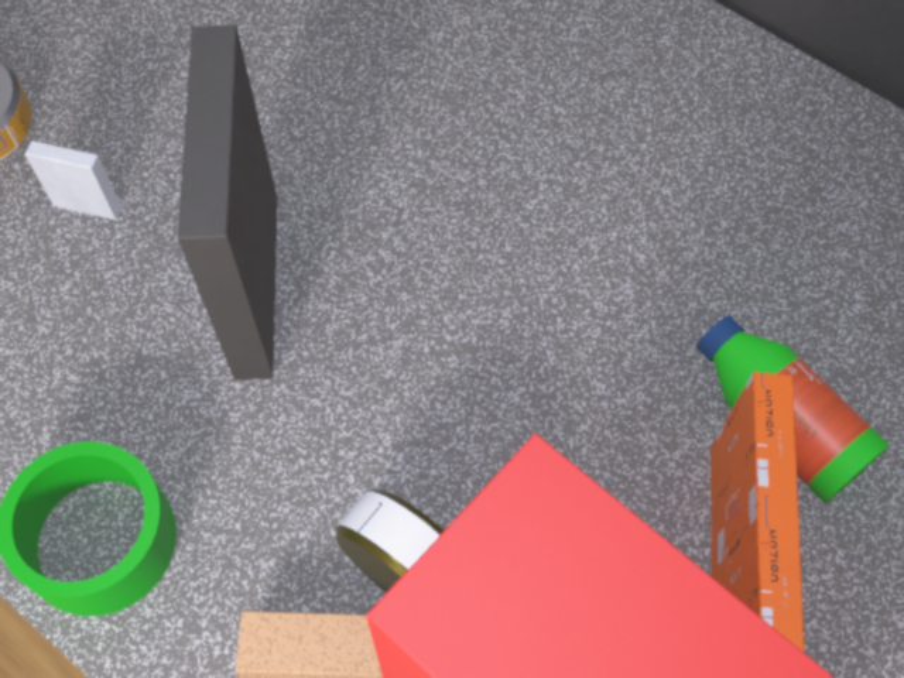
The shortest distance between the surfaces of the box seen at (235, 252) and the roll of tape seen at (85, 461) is 8.4 cm.
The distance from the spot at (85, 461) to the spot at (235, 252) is 17.4 cm.
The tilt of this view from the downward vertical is 26 deg.
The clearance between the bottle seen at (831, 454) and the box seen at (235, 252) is 27.5 cm.
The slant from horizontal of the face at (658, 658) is 0 deg.
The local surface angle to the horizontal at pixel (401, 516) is 12 deg.
